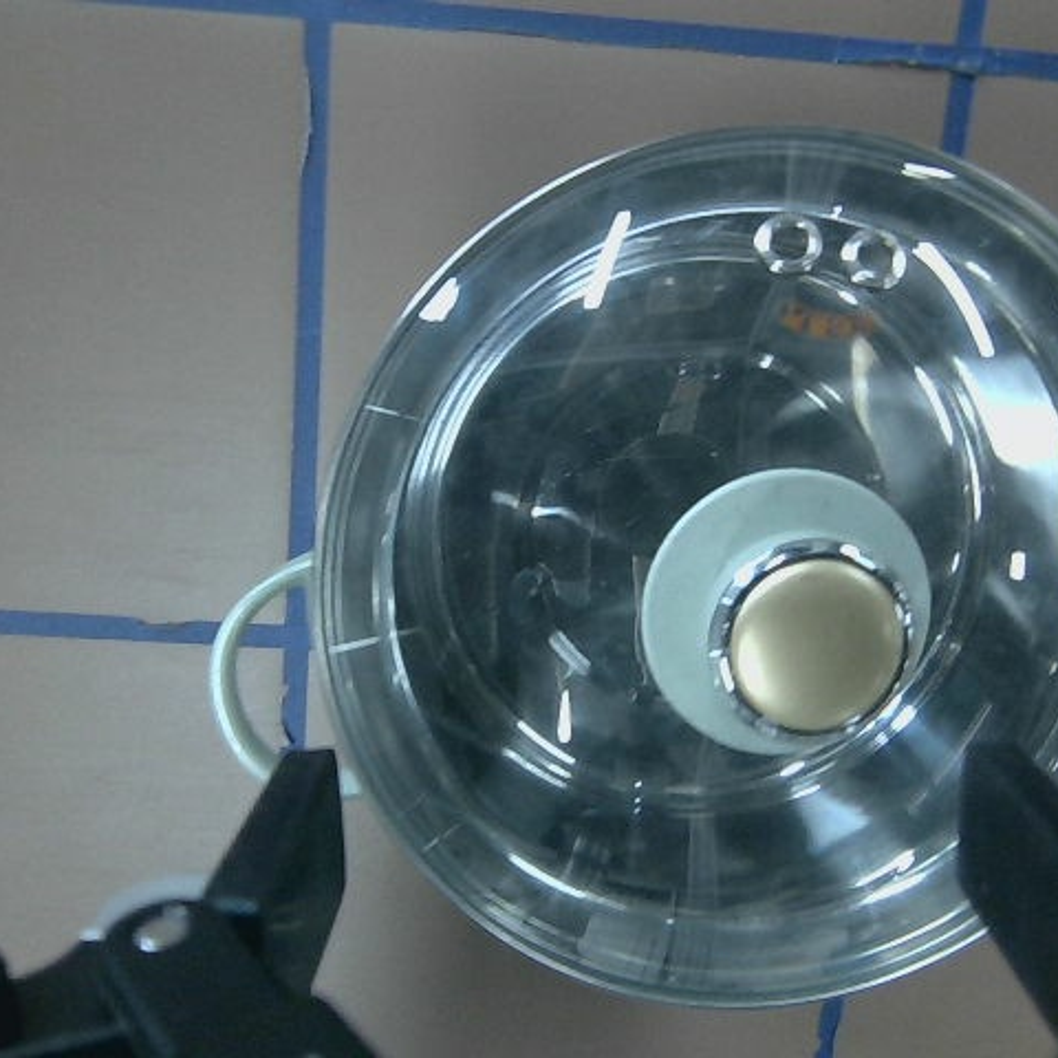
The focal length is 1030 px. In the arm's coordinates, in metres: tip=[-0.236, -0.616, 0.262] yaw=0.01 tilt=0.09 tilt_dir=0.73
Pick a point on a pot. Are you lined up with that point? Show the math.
Pot: at (763, 483)
Where the gripper would land: (575, 528)
Offset right in the image ~ 0.036 m
Offset up in the image ~ 0.035 m
Image right, in the arm's axes = (cos(yaw), sin(yaw)) = (cos(0.01), sin(0.01)) = (1.000, 0.010)
Image up, in the arm's axes = (-sin(yaw), cos(yaw)) = (-0.010, 1.000)
Move = offset right * image right + offset up * image up = 0.036 * (1.000, 0.010) + 0.035 * (-0.010, 1.000) = (0.036, 0.035) m
Goal = tip + move = (-0.236, -0.616) + (0.036, 0.035) = (-0.200, -0.581) m
Length of the move = sqrt(0.036**2 + 0.035**2) = 0.050 m
Lined up (within 0.02 m)? 0.050 >= 0.02, so no
